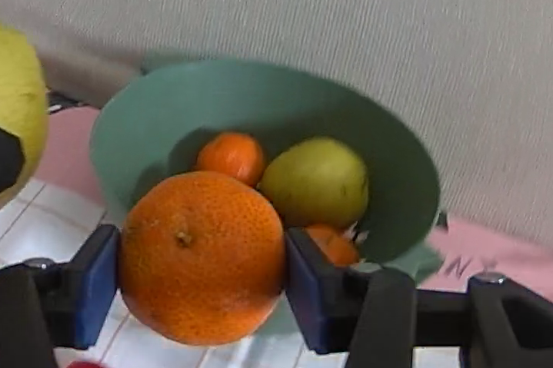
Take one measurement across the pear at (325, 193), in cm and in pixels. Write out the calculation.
Physical size ≈ 6.0 cm
Edge pixels: (290, 148), (349, 225)
Apparent size = √((349 - 290)² + (225 - 148)²) = 97 px
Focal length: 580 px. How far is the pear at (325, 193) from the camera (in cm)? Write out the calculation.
Distance from the camera = focal length · physical size / apparent size = 580 · 6.0 / 97 = 35.9 cm
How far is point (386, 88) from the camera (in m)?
0.396
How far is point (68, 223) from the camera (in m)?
0.355
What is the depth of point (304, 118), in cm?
39.1
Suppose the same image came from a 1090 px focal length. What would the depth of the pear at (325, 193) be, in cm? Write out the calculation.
Distance from the camera = focal length · physical size / apparent size = 1090 · 6.0 / 97 = 67.4 cm
